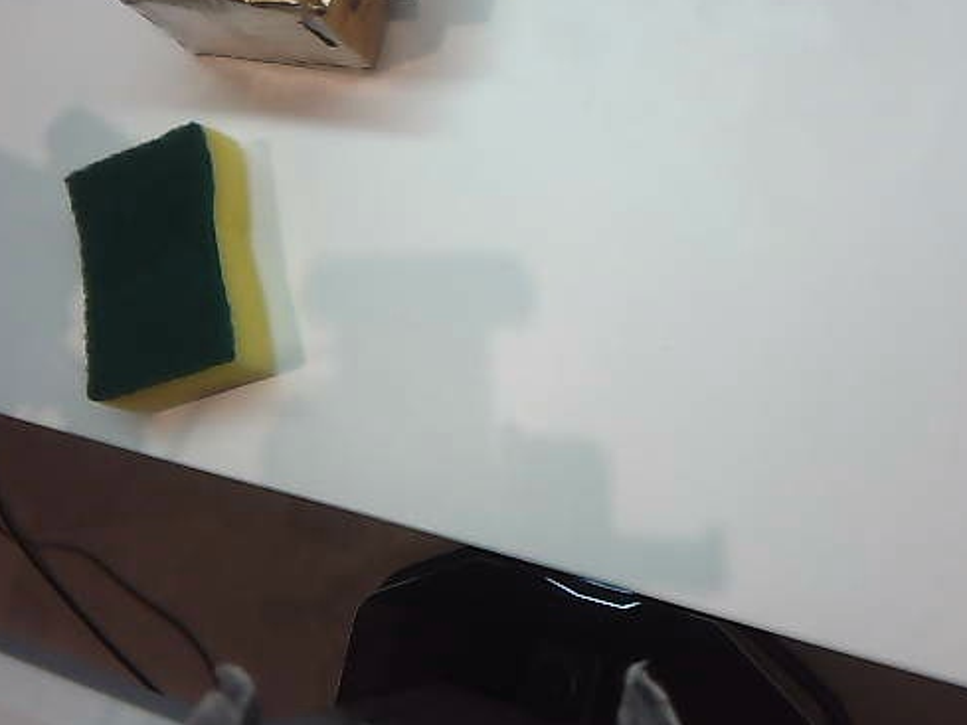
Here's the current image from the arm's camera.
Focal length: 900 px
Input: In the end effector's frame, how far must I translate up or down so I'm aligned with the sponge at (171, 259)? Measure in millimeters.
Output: down 83
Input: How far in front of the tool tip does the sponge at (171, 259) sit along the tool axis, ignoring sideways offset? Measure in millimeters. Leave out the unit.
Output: 262
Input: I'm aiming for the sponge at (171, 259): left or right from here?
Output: left
